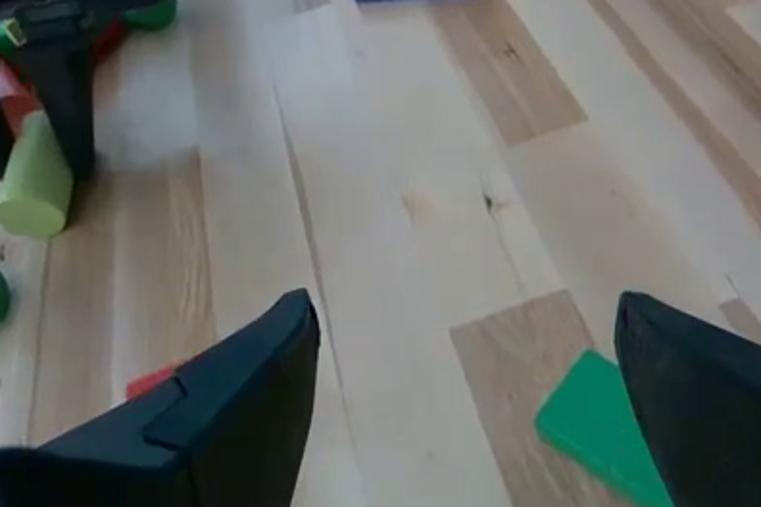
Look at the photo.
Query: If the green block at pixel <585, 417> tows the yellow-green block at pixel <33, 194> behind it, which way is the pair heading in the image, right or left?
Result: right
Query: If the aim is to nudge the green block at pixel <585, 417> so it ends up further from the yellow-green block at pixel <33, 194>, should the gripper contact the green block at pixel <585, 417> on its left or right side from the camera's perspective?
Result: left
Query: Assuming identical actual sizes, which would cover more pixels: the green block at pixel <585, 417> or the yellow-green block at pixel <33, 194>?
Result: the green block
